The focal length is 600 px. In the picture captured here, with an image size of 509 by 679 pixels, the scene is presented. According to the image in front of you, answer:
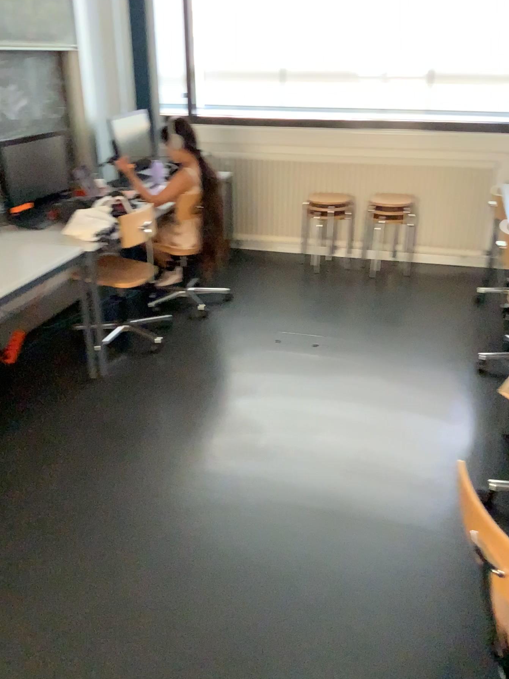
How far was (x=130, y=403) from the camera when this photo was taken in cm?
304

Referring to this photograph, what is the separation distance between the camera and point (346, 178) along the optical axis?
4925mm

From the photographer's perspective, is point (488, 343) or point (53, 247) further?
point (488, 343)

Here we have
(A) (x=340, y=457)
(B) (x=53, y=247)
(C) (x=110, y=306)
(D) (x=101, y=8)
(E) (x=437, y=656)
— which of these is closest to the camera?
(E) (x=437, y=656)

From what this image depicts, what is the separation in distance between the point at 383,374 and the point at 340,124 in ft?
8.22

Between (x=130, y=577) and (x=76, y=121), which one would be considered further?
(x=76, y=121)

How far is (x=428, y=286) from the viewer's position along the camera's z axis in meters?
4.51

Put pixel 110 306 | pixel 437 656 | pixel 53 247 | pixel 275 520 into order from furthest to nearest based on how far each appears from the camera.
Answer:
pixel 110 306 → pixel 53 247 → pixel 275 520 → pixel 437 656

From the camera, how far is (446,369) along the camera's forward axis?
11.0 feet

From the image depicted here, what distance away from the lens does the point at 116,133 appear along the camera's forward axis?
13.5ft

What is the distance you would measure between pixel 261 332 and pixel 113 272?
3.26ft

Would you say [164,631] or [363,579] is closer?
[164,631]

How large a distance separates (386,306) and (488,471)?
73.6 inches

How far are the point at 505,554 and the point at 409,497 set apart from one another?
3.91 ft

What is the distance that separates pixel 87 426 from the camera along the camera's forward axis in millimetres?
2854

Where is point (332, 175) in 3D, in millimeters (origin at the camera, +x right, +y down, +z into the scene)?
(640, -1347, 4948)

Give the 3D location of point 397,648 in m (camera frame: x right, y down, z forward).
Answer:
(0.42, 0.90, 1.78)

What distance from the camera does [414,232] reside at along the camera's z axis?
4746 mm

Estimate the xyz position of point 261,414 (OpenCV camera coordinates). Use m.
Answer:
(0.03, 0.37, 2.95)

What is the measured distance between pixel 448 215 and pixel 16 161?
125 inches

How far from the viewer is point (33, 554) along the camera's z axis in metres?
2.12

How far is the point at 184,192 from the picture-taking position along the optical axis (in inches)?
146

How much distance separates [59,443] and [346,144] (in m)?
3.36
